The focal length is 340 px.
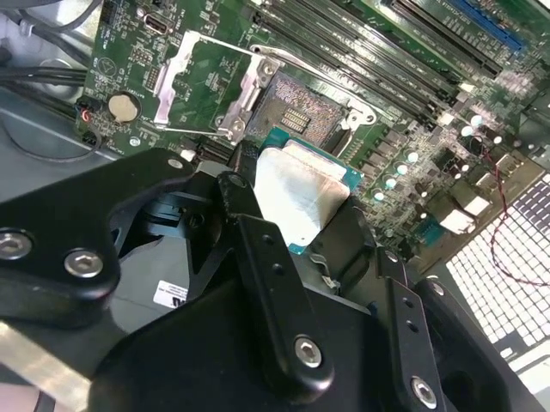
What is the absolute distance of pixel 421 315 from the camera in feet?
0.298

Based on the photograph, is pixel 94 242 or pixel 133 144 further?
pixel 133 144

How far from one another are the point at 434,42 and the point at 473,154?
0.291 ft

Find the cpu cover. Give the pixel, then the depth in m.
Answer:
[204, 87], 0.239 m

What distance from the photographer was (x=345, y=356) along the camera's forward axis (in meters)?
0.074

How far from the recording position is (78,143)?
0.833 ft

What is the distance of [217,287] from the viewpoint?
76 mm

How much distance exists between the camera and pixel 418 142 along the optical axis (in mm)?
260

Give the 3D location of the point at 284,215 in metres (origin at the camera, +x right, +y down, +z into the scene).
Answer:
(0.005, 0.005, 0.150)

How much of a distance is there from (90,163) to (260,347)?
23.2 cm

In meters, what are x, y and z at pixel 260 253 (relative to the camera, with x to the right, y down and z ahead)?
(-0.003, 0.011, 0.079)

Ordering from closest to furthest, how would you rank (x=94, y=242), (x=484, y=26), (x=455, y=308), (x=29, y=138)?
1. (x=94, y=242)
2. (x=455, y=308)
3. (x=484, y=26)
4. (x=29, y=138)

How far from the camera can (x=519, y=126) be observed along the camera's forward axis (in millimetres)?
252

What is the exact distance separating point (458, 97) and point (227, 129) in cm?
16.5

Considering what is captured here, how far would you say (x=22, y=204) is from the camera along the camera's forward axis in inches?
2.52

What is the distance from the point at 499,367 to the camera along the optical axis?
0.088m

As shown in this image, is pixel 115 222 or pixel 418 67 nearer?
pixel 115 222

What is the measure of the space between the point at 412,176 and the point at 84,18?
266mm
